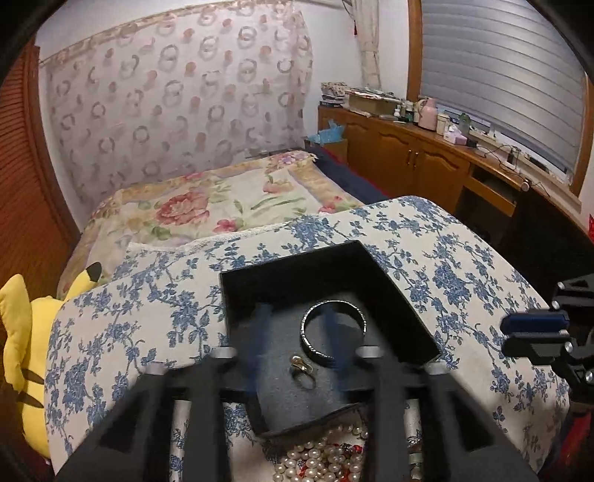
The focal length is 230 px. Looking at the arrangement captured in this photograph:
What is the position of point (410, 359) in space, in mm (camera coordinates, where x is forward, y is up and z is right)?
(152, -86, 91)

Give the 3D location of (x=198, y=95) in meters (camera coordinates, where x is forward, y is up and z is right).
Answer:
(1.372, 1.246, -0.779)

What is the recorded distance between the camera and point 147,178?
5.134ft

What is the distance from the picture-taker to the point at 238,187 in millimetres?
1039

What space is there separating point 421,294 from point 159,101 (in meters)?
1.99

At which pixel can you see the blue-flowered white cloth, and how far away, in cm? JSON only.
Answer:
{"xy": [446, 237], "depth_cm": 30.4}

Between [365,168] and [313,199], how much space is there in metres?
0.98

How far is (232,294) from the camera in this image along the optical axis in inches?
7.34

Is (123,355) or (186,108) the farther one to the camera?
(186,108)

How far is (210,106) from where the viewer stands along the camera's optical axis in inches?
58.35

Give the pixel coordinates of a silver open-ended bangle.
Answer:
(332, 334)

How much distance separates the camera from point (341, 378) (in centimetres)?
6.9

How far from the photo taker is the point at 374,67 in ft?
4.71

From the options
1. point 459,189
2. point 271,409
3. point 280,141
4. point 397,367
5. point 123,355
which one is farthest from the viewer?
point 280,141

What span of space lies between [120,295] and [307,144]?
6.381ft

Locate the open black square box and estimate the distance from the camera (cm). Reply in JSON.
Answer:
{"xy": [371, 290], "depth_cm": 19.9}

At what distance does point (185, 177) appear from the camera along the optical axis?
1.14 metres

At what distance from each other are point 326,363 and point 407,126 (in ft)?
5.32

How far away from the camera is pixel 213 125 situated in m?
1.60

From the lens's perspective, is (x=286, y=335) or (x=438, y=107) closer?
(x=286, y=335)

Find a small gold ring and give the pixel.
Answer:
(303, 367)
